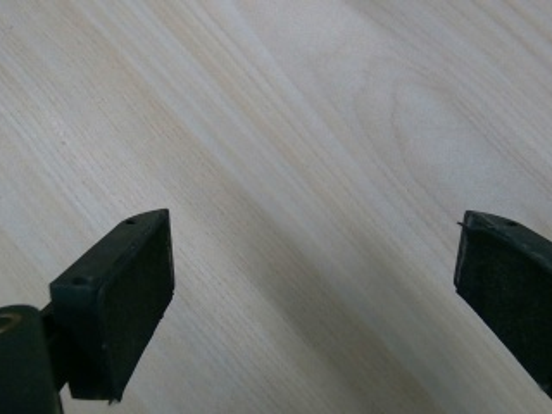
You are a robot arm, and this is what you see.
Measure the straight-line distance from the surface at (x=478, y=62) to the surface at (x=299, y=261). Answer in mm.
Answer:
98 millimeters
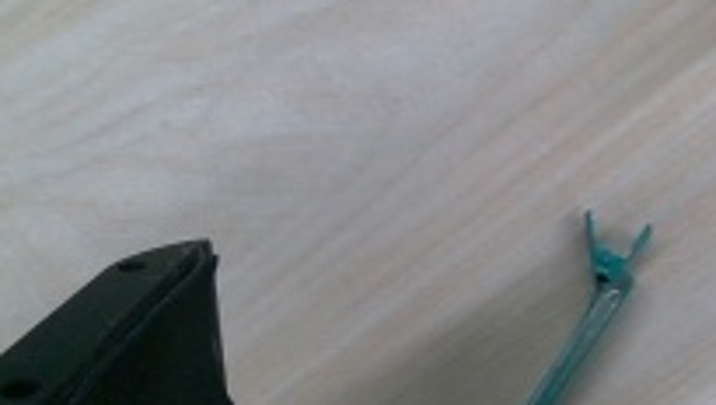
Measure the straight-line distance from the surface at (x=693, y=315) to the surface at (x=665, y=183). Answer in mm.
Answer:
27 millimeters
